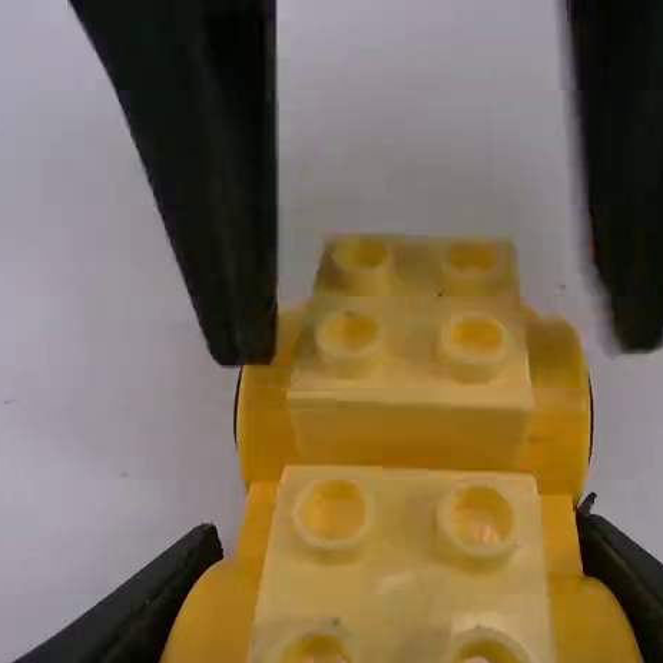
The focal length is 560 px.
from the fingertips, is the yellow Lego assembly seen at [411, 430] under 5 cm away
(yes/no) yes
